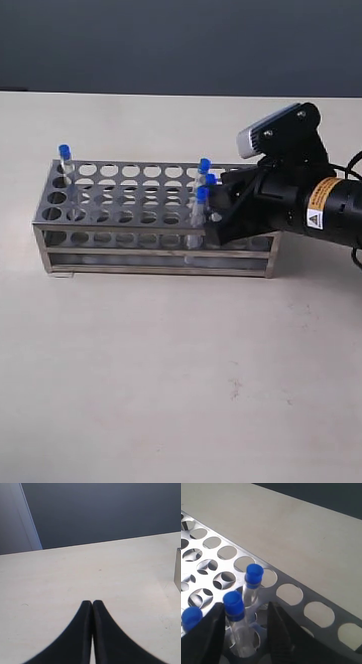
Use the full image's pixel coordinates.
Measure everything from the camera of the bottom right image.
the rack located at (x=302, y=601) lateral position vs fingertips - 0.044 m right
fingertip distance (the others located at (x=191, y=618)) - 0.035 m
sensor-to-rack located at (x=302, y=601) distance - 0.146 m
